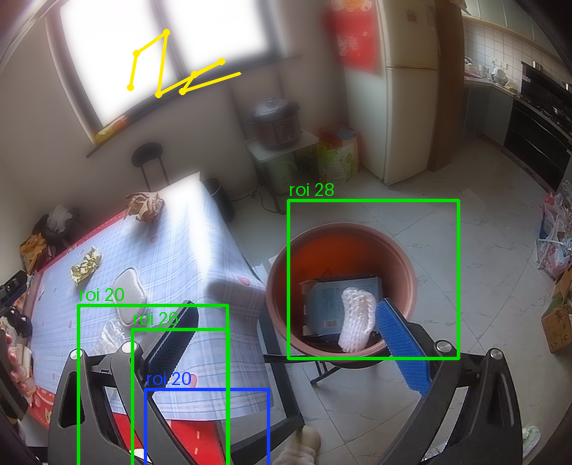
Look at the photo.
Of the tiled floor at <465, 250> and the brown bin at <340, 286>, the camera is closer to the brown bin.
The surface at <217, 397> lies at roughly 22 centimeters from the camera.
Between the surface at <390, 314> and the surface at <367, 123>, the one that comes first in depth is the surface at <390, 314>.
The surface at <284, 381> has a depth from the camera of 81 centimeters.
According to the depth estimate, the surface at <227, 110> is 125 centimeters from the camera.
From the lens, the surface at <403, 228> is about 122 centimeters away.
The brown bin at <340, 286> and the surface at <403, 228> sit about 101 centimeters from each other.
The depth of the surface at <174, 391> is 25 centimeters.
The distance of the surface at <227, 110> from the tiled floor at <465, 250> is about 177 centimeters.
